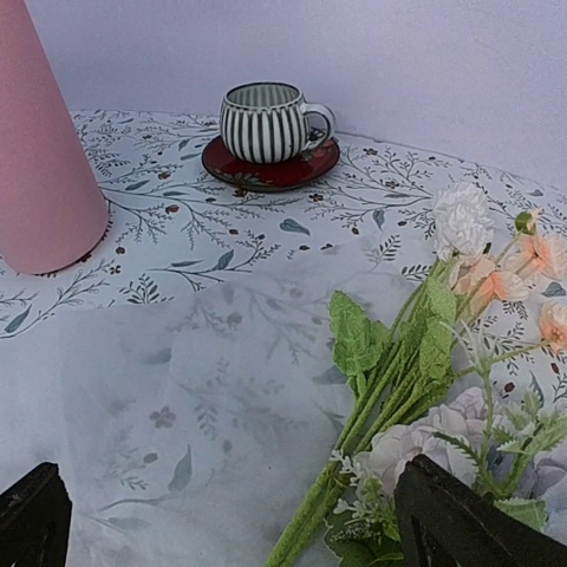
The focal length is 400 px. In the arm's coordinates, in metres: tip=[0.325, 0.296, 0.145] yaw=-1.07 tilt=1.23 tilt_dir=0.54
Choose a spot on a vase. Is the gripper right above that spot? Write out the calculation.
Vase: pixel (27, 171)
Where the gripper would land: (260, 548)
Error right in the image ≈ -0.163 m
Error up in the image ≈ 0.241 m
Image right, in the arm's axes = (cos(yaw), sin(yaw)) = (cos(-1.07), sin(-1.07)) = (0.480, -0.877)
Image up, in the arm's axes = (-sin(yaw), cos(yaw)) = (0.877, 0.480)
Move = error right · image right + error up · image up = -0.163 · (0.480, -0.877) + 0.241 · (0.877, 0.480) = (0.133, 0.259) m
New position = tip + move = (0.325, 0.296) + (0.133, 0.259) = (0.458, 0.555) m
Length of the move = √(0.133² + 0.259²) = 0.291 m
Lined up (within 0.02 m)? 0.291 ≥ 0.02, so no
